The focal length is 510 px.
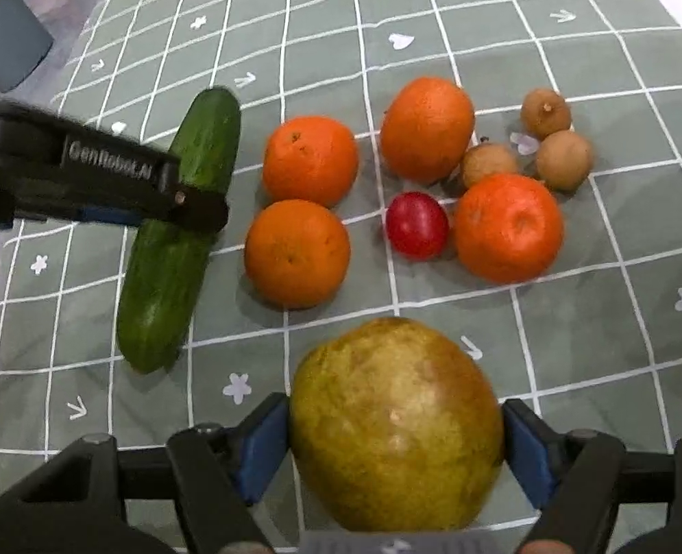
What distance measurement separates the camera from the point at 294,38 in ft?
1.011

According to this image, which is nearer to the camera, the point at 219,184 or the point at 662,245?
the point at 662,245

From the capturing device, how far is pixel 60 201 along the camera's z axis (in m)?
0.142

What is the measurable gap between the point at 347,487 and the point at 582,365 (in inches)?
4.66

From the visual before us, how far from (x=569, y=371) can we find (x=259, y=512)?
0.137 m

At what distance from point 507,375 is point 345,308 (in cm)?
7.4

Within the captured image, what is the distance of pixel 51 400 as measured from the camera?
0.249m

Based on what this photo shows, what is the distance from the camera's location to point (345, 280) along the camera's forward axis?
0.741ft

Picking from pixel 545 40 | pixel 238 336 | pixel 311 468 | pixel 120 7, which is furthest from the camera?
pixel 120 7

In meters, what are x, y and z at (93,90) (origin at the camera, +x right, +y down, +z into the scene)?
(-0.201, -0.147, 0.359)

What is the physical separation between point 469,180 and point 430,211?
0.072 ft

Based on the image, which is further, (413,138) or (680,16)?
(680,16)

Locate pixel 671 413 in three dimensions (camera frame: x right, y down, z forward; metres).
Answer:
(0.126, 0.053, 0.163)

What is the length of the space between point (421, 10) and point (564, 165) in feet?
0.515

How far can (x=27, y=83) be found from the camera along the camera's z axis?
128.1 cm

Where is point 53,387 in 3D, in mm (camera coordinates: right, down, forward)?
(-163, 60, 251)

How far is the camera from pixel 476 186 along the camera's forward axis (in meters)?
0.192

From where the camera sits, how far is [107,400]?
23.8cm

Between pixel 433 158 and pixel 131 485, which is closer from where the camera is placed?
pixel 131 485

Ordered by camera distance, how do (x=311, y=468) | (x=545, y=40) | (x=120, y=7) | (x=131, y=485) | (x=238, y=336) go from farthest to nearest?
(x=120, y=7) > (x=545, y=40) > (x=238, y=336) > (x=311, y=468) > (x=131, y=485)

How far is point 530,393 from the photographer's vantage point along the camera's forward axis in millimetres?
183

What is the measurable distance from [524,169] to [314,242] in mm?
104

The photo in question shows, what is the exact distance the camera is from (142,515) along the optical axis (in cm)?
19.9
